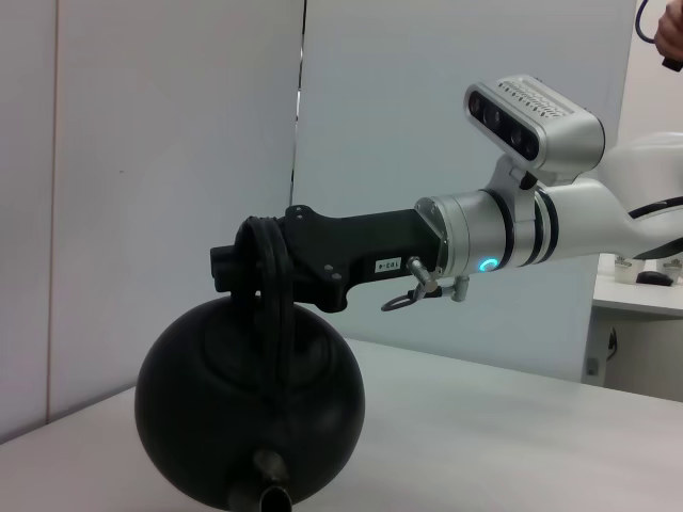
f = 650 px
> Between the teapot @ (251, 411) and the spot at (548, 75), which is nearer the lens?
teapot @ (251, 411)
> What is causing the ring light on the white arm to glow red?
The ring light on the arm isn't red; it is glowing blue-cyan.
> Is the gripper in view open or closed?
Closed around a handle
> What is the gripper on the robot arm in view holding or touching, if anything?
It is gripping the top handle of a round black kettle.
